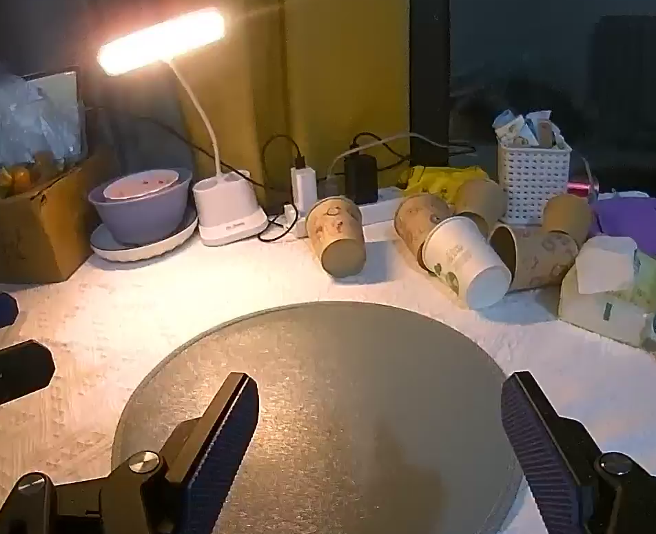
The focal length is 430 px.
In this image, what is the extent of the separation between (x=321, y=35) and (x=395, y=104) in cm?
15.3

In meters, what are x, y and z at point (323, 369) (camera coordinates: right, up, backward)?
(-0.005, -0.086, -0.354)

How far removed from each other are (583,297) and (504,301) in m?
0.090

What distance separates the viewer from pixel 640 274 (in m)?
0.329

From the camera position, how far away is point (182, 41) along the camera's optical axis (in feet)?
1.377

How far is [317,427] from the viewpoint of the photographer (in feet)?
0.972

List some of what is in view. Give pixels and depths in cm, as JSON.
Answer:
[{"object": "round grey mat", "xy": [331, 407], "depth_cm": 31.3}, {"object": "cups", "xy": [465, 262], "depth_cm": 39.7}, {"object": "tissue pack", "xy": [606, 290], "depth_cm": 31.7}, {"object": "basket", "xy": [534, 172], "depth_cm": 53.0}, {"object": "tabletop", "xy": [76, 338], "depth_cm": 41.1}]

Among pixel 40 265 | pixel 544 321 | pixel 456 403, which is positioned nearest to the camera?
pixel 456 403

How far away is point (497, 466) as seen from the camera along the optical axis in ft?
0.796

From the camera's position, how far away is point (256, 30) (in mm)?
527

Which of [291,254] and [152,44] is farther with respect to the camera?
[291,254]

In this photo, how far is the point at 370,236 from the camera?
58.2 cm

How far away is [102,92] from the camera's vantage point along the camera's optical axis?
611 millimetres

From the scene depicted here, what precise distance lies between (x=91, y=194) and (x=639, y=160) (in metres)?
1.086

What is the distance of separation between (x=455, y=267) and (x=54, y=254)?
51.6 centimetres

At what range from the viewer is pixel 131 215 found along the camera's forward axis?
54.6cm

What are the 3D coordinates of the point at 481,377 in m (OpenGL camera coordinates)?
(0.122, -0.089, -0.319)
